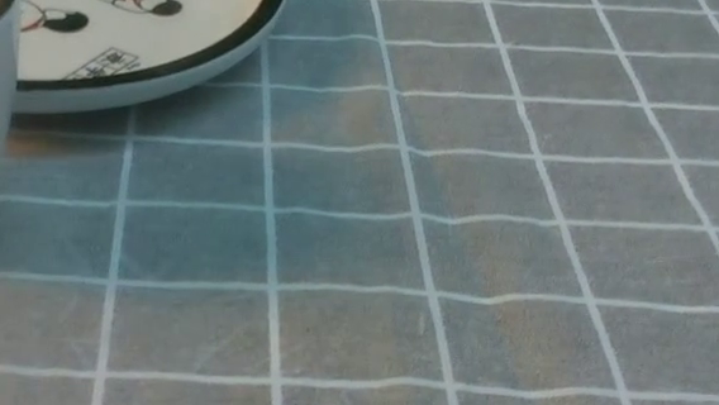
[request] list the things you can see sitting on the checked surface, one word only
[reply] plate
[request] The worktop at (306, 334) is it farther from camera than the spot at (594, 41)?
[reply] Nope.
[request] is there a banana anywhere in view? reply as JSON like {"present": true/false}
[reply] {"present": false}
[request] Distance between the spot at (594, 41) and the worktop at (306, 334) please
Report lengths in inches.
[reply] Roughly 8.1 inches.
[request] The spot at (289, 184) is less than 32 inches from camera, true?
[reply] Yep.
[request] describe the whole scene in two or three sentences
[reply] A grey surface with a grid of white lines fills most of the view, with some bluish and brownish tinted patches across it. At the top left, partly out of frame, is a white dish with a dark rim and printed black and red cartoon-like figures. A pale, blurry edge of something else shows at the far left.
